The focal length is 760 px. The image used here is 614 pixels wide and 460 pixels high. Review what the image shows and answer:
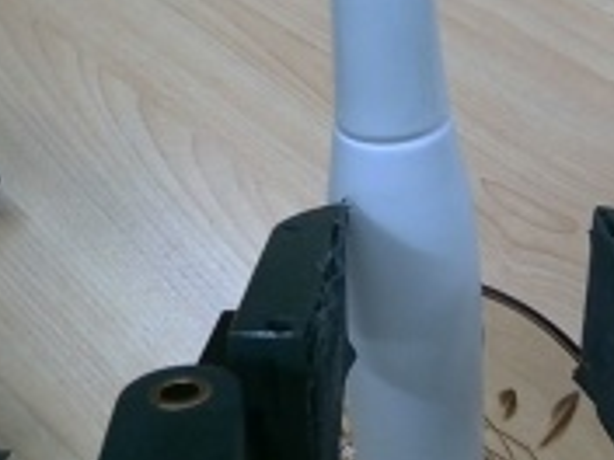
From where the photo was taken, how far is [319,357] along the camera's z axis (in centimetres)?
7.5

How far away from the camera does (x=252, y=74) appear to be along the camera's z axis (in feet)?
0.944

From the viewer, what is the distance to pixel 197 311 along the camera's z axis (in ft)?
0.809

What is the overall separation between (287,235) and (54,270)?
0.191 m

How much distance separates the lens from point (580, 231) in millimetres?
243

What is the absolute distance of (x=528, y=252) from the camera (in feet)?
0.796

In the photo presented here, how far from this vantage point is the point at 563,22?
0.933ft

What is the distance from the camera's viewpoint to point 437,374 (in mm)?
98

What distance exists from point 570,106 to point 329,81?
8.9 centimetres

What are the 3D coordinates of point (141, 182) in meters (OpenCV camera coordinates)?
(-0.056, -0.016, 0.272)

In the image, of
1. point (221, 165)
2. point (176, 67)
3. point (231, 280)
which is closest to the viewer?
point (231, 280)

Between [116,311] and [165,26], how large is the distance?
0.390 ft

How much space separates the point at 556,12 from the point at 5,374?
0.233m

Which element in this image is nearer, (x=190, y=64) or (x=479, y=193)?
(x=479, y=193)

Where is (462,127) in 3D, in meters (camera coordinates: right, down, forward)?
(0.056, -0.037, 0.268)

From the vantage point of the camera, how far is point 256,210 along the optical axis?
26.0 cm

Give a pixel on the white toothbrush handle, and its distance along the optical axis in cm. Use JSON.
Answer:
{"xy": [395, 200], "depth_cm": 8.7}

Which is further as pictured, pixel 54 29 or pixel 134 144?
pixel 54 29
